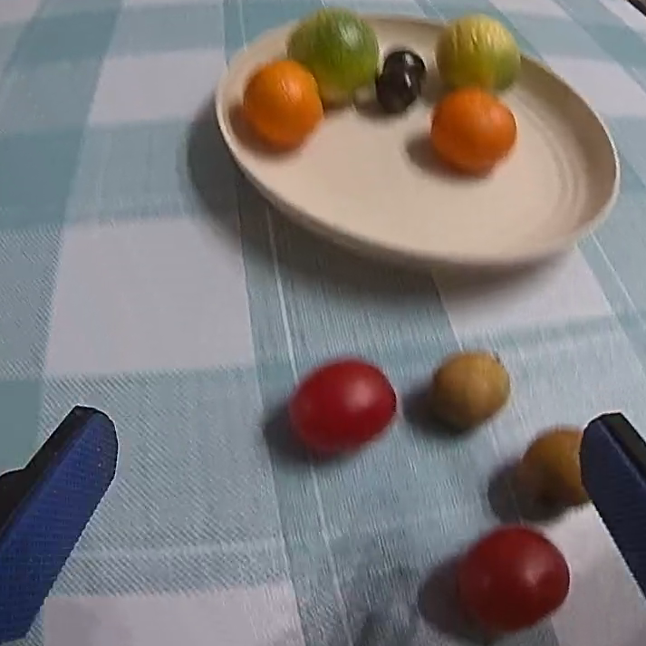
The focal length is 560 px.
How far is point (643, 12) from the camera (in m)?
1.847
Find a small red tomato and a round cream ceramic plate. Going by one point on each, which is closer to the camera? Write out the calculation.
Small red tomato: at (344, 401), depth ≈ 16.8 cm
Round cream ceramic plate: at (370, 184), depth ≈ 27.1 cm
Comparison: 16.8 < 27.1
Answer: small red tomato
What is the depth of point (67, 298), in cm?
21.0
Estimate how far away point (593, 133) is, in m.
0.295
